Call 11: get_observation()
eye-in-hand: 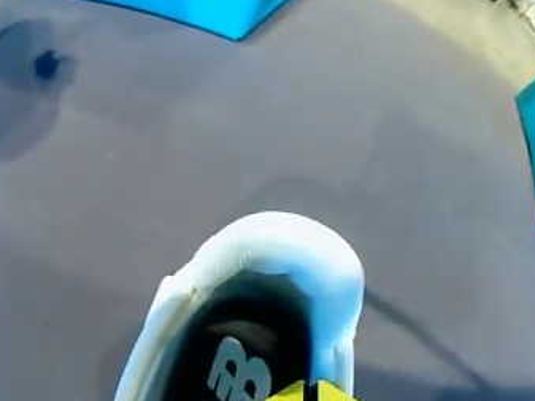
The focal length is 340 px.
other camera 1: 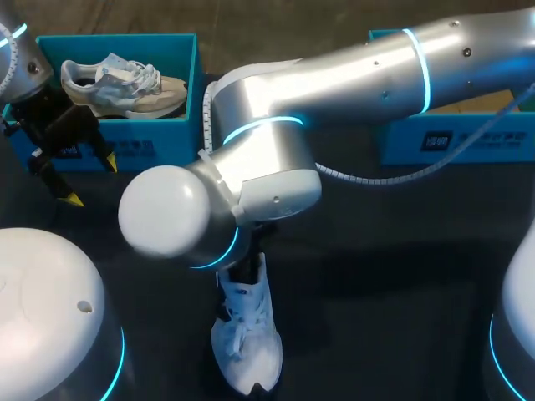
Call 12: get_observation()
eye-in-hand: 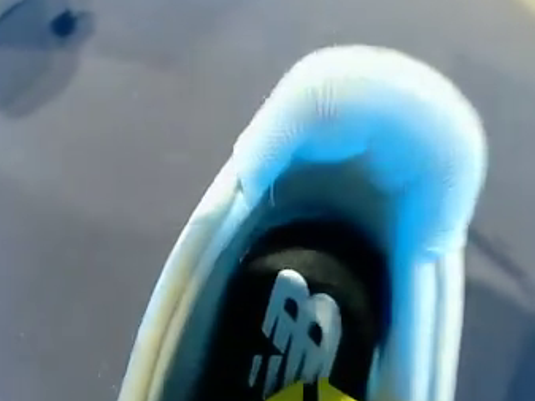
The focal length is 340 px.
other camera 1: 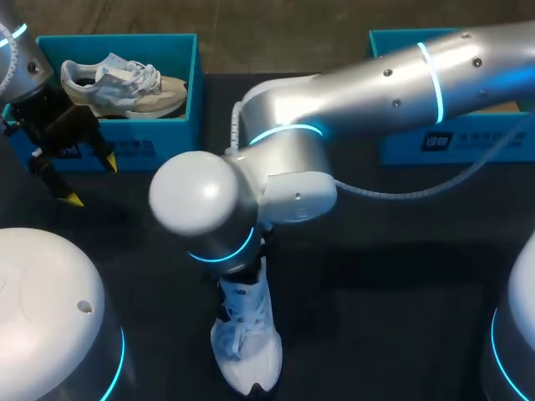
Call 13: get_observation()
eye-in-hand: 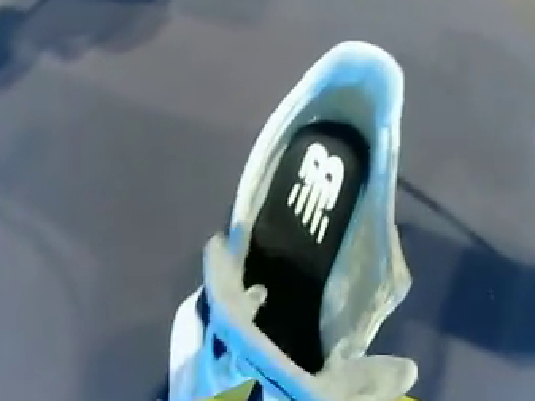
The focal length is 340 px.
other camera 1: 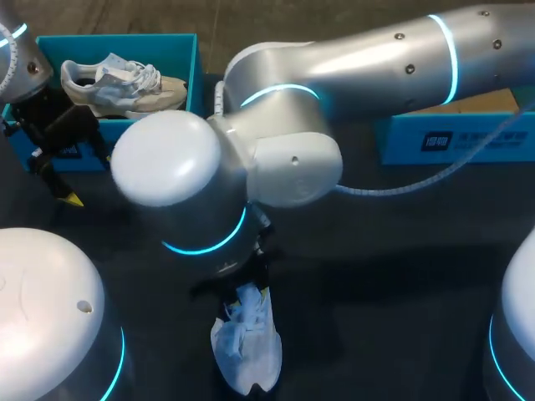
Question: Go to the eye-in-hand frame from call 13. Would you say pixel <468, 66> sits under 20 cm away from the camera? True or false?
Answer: false

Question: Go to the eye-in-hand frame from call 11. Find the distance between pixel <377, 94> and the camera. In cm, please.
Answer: 31.9 cm

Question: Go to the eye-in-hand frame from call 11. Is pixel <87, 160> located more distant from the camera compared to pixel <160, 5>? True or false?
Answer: false

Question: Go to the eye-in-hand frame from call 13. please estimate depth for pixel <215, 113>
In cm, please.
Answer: 26.1 cm

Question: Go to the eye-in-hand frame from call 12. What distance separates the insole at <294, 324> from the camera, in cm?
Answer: 10.5 cm

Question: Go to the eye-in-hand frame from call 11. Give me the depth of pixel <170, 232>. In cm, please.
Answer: 19.7 cm

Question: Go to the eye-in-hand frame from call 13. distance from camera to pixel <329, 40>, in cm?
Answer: 29.0 cm

